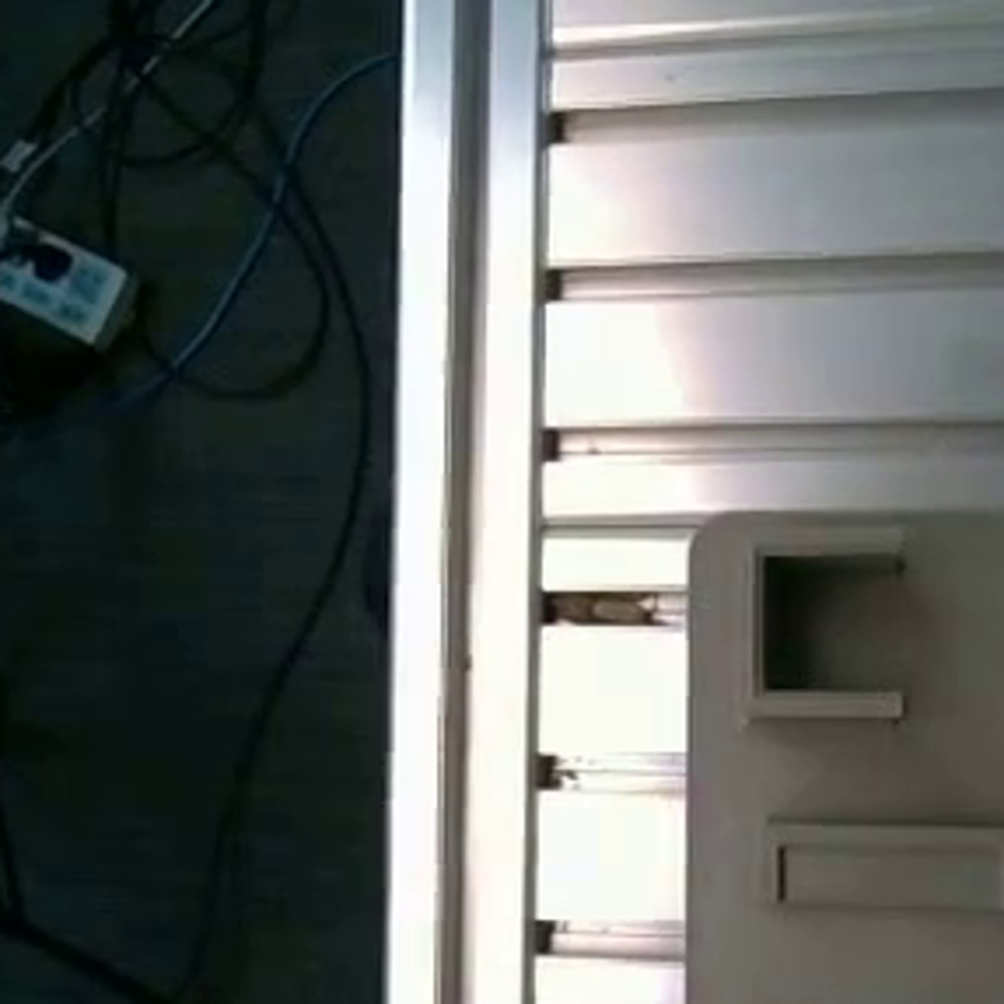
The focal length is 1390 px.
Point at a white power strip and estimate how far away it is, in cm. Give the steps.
Location: (75, 288)
Edges: (1, 302), (39, 227)
Size in pixels = √((39 - 1)² + (302 - 227)²) = 84 px
True size ≈ 7.5 cm
Distance from the camera = focal length · true size / size in pixels = 1390 · 7.5 / 84 = 124.1 cm
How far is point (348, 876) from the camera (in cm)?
118.9
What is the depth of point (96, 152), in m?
1.253
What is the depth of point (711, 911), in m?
0.320
